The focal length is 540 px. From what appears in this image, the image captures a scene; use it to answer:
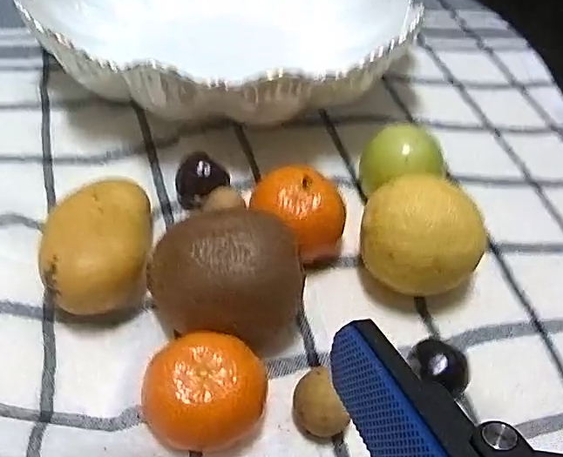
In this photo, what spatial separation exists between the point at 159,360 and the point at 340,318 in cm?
9.3

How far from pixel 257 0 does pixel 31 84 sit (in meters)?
0.21

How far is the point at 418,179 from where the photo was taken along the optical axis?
240 millimetres

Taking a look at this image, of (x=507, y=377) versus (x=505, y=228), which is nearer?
(x=507, y=377)

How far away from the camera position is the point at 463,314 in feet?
0.84

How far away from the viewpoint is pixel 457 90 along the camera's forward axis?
15.15 inches

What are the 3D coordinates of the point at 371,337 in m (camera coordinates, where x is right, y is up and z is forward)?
(0.019, -0.022, 0.109)

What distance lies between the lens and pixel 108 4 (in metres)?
0.38

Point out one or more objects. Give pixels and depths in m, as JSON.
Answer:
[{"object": "small tan fruit", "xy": [320, 399], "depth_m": 0.196}, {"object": "mango", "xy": [93, 245], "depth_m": 0.212}, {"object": "empty white scalloped bowl", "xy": [379, 68], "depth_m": 0.289}]

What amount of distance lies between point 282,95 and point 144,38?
168 mm

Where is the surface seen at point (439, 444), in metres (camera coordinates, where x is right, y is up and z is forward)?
(0.027, -0.034, 0.079)

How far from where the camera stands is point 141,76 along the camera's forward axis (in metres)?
0.25

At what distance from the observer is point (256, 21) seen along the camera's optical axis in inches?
15.88

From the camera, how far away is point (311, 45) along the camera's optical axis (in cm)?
38.9

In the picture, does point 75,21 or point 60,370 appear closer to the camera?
point 60,370

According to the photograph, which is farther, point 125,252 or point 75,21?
point 75,21

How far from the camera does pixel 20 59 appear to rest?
352 mm

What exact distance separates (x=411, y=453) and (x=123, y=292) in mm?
158
